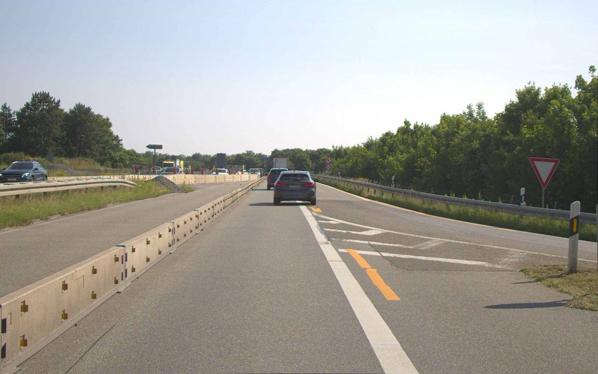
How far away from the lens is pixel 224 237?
76.0 feet

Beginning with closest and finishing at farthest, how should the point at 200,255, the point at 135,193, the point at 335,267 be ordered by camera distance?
the point at 335,267
the point at 200,255
the point at 135,193

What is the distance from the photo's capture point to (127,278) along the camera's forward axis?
508 inches

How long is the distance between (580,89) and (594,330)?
43.2 meters

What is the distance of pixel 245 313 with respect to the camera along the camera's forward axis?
1117 centimetres

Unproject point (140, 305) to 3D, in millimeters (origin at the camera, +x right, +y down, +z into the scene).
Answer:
(-1714, 1326, 11684)

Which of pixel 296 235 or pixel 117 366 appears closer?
pixel 117 366

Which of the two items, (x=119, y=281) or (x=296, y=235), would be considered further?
(x=296, y=235)

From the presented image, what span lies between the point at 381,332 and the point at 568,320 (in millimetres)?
2171

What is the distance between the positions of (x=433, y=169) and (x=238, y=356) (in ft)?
185

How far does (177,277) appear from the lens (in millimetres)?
14561

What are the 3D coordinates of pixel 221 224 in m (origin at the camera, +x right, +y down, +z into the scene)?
(-2.00, 1.08, 28.28)

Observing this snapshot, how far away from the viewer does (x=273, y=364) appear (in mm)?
8234

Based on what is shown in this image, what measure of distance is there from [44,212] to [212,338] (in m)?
20.9

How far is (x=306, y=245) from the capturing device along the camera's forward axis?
20726 mm

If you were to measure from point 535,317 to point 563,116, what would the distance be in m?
33.6

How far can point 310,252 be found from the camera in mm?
19016

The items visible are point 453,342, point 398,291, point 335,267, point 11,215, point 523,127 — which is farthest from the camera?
point 523,127

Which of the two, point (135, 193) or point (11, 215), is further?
point (135, 193)

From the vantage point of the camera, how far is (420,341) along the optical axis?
30.7 feet

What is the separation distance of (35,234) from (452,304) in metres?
13.7

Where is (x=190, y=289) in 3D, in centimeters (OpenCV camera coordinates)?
(-133, 131, 1332)

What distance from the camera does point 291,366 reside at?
8.14m
